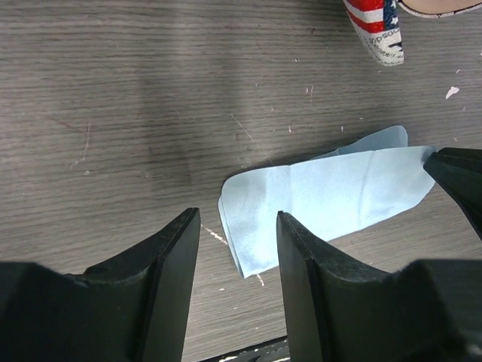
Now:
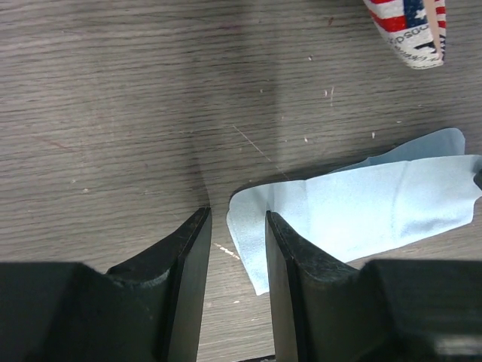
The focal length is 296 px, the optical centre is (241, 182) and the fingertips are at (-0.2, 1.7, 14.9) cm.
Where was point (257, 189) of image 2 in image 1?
[248, 174]
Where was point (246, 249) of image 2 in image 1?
[235, 233]
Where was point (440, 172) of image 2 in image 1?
[397, 161]
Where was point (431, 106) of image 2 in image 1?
[383, 107]
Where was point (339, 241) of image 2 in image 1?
[315, 224]
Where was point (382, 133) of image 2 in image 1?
[348, 127]
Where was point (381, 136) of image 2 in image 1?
[347, 129]
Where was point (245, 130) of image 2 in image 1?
[240, 118]
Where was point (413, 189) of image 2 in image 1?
[377, 177]
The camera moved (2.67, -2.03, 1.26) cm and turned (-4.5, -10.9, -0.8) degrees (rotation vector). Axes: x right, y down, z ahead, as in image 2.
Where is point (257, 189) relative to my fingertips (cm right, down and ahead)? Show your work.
Same point in image 1: (248, 174)
Lens distortion: small
Without the rotation = (248, 174) rotated by (4.5, 10.9, 0.8) degrees = (306, 151)
Disparity in x = 306 - 257 = 49 px
Pixels from centre = 306 - 241 = 65 px
Depth = (focal length · move right - pixels from centre · move ahead) / disparity = (296 · 2.67 - 65 · 1.26) / 49 = (790.32 - 81.9) / 49 = 708.42 / 49 = 14.5 cm
Right of the camera = (x - centre x) · depth / focal length = (257 - 241) · 14.5 / 296 = 0.8 cm
Down from the camera = (y - centre y) · depth / focal length = (189 - 182) · 14.5 / 296 = 0.3 cm
From the fingertips = (right, down, depth) - fingertips = (0.8, 0.3, 14.5) - (-0.2, 1.7, 14.9) = (1.0, -1.4, -0.4) cm
Would closing now pinch that exact spot? maybe
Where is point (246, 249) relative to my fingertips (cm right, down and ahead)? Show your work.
Same point in image 1: (235, 233)
Lens distortion: small
Without the rotation = (235, 233) rotated by (4.5, 10.9, 0.8) degrees = (291, 210)
Disparity in x = 291 - 246 = 45 px
Pixels from centre = 291 - 241 = 50 px
Depth = (focal length · move right - pixels from centre · move ahead) / disparity = (296 · 2.67 - 50 · 1.26) / 45 = (790.32 - 63) / 45 = 727.32 / 45 = 16.2 cm
Right of the camera = (x - centre x) · depth / focal length = (246 - 241) · 16.2 / 296 = 0.3 cm
Down from the camera = (y - centre y) · depth / focal length = (249 - 182) · 16.2 / 296 = 3.7 cm
From the fingertips = (right, down, depth) - fingertips = (0.3, 3.7, 16.2) - (-0.2, 1.7, 14.9) = (0.5, 2.0, 1.3) cm
Would closing now pinch that exact spot? no
